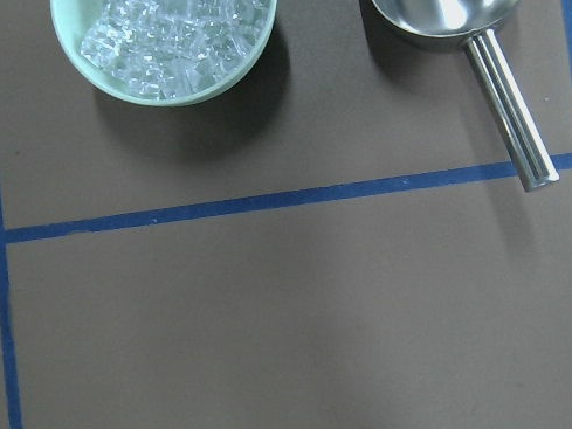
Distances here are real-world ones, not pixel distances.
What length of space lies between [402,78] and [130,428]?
298mm

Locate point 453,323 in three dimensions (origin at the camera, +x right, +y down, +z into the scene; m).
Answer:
(0.108, 0.070, 0.343)

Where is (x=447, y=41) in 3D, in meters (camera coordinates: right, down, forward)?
(0.093, -0.100, 0.310)

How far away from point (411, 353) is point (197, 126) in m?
0.208

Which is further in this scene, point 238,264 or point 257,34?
point 238,264

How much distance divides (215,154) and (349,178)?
0.092 metres

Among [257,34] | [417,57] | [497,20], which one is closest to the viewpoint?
[497,20]

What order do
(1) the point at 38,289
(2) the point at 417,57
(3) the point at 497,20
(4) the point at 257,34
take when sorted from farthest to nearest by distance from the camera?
(1) the point at 38,289 → (2) the point at 417,57 → (4) the point at 257,34 → (3) the point at 497,20

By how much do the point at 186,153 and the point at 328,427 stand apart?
0.674 feet

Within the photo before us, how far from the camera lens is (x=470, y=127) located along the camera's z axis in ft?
1.136

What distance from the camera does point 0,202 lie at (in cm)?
39.0

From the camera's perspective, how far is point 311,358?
0.355m

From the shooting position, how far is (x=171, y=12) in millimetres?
340

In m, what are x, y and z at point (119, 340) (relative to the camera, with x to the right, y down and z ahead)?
(-0.113, 0.086, 0.375)

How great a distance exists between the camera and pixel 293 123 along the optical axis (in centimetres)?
36.3

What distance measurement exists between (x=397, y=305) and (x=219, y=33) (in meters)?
0.204

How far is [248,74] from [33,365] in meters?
0.249

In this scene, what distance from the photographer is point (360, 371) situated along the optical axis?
35.0 cm

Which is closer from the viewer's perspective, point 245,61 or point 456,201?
point 245,61

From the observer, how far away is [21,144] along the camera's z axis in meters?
0.390

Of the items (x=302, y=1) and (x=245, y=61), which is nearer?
(x=245, y=61)

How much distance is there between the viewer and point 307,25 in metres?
0.364

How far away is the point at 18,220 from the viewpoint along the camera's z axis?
0.388m
